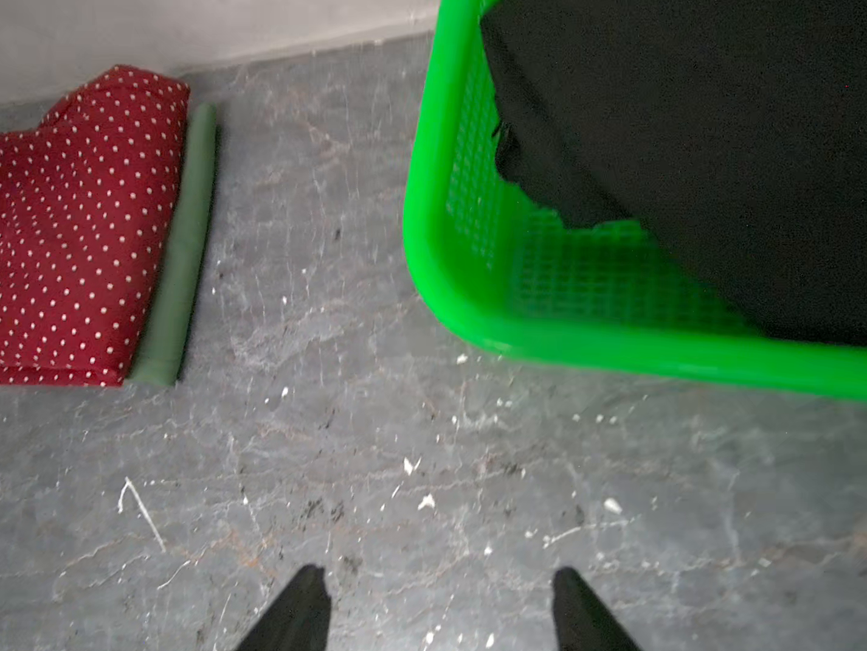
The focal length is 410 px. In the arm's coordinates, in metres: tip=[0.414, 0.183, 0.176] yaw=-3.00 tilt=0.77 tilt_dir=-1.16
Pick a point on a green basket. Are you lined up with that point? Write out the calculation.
Green basket: at (701, 366)
Spot straight below the gripper: (513, 518)
Offset right in the picture ≈ 0.080 m
Offset up in the picture ≈ 0.059 m
Picture right, in the arm's axes = (cos(yaw), sin(yaw)) = (cos(-3.00), sin(-3.00)) = (-0.990, -0.141)
Picture up, in the arm's axes = (-sin(yaw), cos(yaw)) = (0.141, -0.990)
Move = offset right × picture right + offset up × picture up = 0.080 × (-0.990, -0.141) + 0.059 × (0.141, -0.990) = (-0.071, -0.070) m
New position = tip + move = (0.414, 0.183) + (-0.071, -0.070) = (0.343, 0.113) m
Length of the move = √((-0.071)² + (-0.070)²) = 0.100 m
Lined up (within 0.02 m)? 0.100 ≥ 0.02, so no
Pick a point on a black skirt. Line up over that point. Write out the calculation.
Black skirt: at (797, 163)
Spot straight below the gripper: (513, 518)
Offset right in the picture ≈ 0.119 m
Offset up in the picture ≈ 0.126 m
Picture right, in the arm's axes = (cos(yaw), sin(yaw)) = (cos(-3.00), sin(-3.00)) = (-0.990, -0.141)
Picture up, in the arm's axes = (-sin(yaw), cos(yaw)) = (0.141, -0.990)
Move = offset right × picture right + offset up × picture up = 0.119 × (-0.990, -0.141) + 0.126 × (0.141, -0.990) = (-0.100, -0.142) m
New position = tip + move = (0.414, 0.183) + (-0.100, -0.142) = (0.314, 0.041) m
Length of the move = √((-0.100)² + (-0.142)²) = 0.174 m
Lined up to begin with (within 0.02 m)? 0.174 ≥ 0.02, so no
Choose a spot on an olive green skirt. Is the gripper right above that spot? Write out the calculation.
Olive green skirt: at (177, 257)
Spot straight below the gripper: (513, 518)
Offset right in the picture ≈ -0.258 m
Offset up in the picture ≈ 0.177 m
Picture right, in the arm's axes = (cos(yaw), sin(yaw)) = (cos(-3.00), sin(-3.00)) = (-0.990, -0.141)
Picture up, in the arm's axes = (-sin(yaw), cos(yaw)) = (0.141, -0.990)
Move = offset right × picture right + offset up × picture up = -0.258 × (-0.990, -0.141) + 0.177 × (0.141, -0.990) = (0.280, -0.139) m
New position = tip + move = (0.414, 0.183) + (0.280, -0.139) = (0.694, 0.044) m
Length of the move = √(0.280² + (-0.139)²) = 0.313 m
Lined up (within 0.02 m)? 0.313 ≥ 0.02, so no
